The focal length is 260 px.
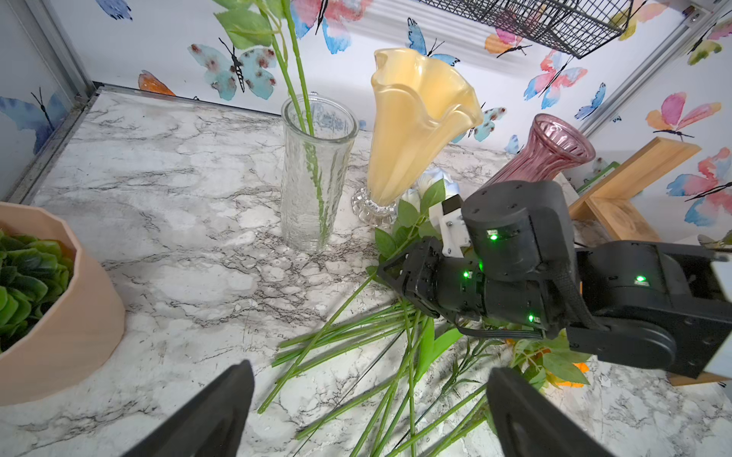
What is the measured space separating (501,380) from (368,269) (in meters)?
0.320

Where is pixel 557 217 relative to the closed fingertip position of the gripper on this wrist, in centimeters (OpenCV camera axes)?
(11.3, -5.9, 5.9)

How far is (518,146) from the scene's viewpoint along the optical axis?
0.765 metres

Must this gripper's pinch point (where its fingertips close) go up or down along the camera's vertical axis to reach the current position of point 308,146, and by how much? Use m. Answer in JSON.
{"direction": "up", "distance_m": 0.129}

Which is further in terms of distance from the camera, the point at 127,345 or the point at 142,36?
the point at 142,36

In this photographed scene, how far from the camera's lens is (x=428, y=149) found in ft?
1.046

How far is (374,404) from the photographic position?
31.4 centimetres

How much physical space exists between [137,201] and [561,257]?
0.498 metres

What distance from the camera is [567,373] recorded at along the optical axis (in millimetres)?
335

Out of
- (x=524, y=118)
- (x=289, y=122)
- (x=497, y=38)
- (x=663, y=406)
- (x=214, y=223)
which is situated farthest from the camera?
(x=524, y=118)

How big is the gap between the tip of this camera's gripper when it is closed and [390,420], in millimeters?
269

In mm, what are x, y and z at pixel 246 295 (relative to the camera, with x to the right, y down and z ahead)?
(-162, 78, 338)

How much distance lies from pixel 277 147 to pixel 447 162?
39.9 cm

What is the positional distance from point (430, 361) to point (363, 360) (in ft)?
0.287

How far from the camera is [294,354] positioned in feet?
1.027

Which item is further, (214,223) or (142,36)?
(142,36)

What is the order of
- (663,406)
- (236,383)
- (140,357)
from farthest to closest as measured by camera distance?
(663,406) > (140,357) > (236,383)

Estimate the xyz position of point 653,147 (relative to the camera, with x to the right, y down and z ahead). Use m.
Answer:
(0.542, -0.155, 0.488)

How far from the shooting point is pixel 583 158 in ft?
1.140

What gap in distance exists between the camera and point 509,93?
0.631m

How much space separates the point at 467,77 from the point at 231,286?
61.9 cm

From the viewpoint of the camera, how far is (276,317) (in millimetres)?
334

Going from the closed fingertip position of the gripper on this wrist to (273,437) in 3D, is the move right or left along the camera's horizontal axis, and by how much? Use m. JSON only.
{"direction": "left", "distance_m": 0.102}

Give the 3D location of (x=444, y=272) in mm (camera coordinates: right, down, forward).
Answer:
(73, 36, 251)

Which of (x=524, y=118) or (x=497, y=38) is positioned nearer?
(x=497, y=38)

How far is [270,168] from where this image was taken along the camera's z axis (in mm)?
464

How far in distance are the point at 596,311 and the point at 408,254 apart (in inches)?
6.47
